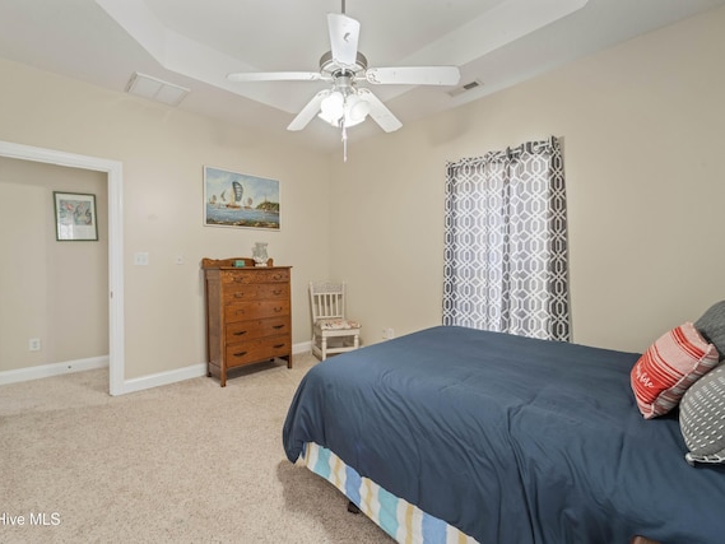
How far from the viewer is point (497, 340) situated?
234cm

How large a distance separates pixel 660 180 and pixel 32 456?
14.3 feet

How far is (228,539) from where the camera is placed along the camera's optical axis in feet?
4.98

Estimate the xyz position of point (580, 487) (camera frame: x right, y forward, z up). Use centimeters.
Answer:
(61, 99, -60)

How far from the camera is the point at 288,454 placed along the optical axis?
187 cm

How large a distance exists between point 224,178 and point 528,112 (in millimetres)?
2993

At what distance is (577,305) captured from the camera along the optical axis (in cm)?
269

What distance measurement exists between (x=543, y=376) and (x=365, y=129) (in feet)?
10.7

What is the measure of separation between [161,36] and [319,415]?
2.94 meters

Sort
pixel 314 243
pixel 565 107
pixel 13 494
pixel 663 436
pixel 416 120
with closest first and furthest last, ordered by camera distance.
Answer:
1. pixel 663 436
2. pixel 13 494
3. pixel 565 107
4. pixel 416 120
5. pixel 314 243

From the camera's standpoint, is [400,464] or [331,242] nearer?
[400,464]

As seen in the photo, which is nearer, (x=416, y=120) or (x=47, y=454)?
(x=47, y=454)

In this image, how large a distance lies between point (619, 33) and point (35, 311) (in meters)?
5.59

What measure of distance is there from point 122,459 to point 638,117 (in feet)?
13.1

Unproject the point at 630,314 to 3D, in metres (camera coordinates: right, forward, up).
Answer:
(1.84, 2.46, -0.29)

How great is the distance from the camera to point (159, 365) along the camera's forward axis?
3.32m

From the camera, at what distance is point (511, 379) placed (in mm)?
1590

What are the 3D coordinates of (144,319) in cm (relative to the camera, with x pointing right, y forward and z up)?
(-207, 323, -45)

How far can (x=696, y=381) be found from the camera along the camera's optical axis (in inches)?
46.4

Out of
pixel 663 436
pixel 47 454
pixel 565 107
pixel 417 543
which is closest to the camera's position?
pixel 663 436

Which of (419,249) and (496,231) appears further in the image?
(419,249)

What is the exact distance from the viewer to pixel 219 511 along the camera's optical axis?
1.69m

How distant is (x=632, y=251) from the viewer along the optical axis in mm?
2442
